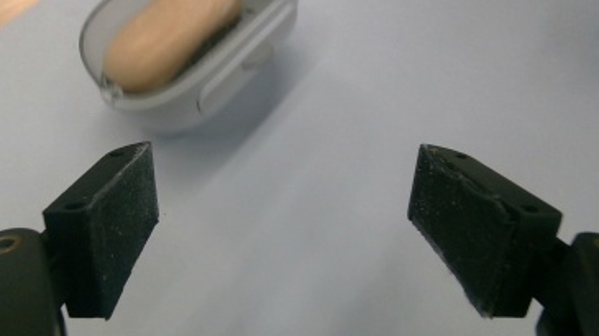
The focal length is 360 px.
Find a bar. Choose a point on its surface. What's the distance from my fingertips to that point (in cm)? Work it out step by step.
Where the fingertips would meet: at (276, 158), depth ~ 10.8 cm
Bar: at (171, 30), depth ~ 19.1 cm
Forward = object depth - fingertip depth = 19.1 - 10.8 = 8.3 cm
Right of the fingertips ~ -5.3 cm
Down from the fingertips ~ -7.3 cm
Straight-line distance = sqrt(forward**2 + right**2 + down**2) = sqrt(8.3**2 + (-5.3)**2 + (-7.3)**2) = 12.3 cm
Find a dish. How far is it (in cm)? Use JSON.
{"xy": [242, 68], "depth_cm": 18.8}
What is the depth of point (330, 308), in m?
0.192
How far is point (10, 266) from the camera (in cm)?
6.4
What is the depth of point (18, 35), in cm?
25.8
